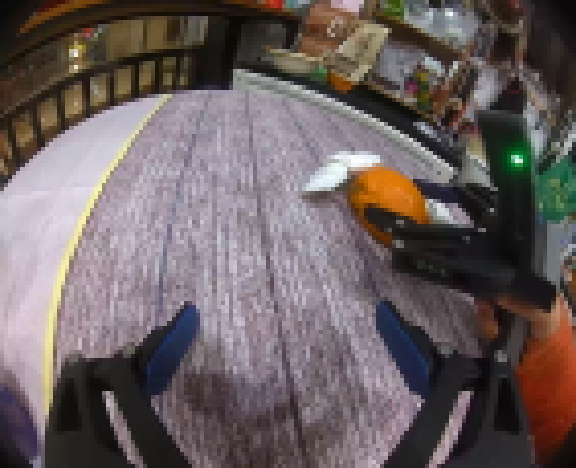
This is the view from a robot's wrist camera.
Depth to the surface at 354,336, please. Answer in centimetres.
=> 14.0
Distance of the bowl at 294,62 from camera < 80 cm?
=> yes
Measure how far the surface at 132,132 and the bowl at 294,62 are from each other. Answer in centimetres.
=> 52.8
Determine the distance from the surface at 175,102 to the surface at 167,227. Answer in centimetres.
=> 31.9
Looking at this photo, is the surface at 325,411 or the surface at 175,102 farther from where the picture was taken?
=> surface at 175,102
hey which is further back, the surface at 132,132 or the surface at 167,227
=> surface at 132,132
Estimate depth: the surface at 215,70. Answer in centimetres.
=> 96.7
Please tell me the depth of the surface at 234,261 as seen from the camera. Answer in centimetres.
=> 15.7
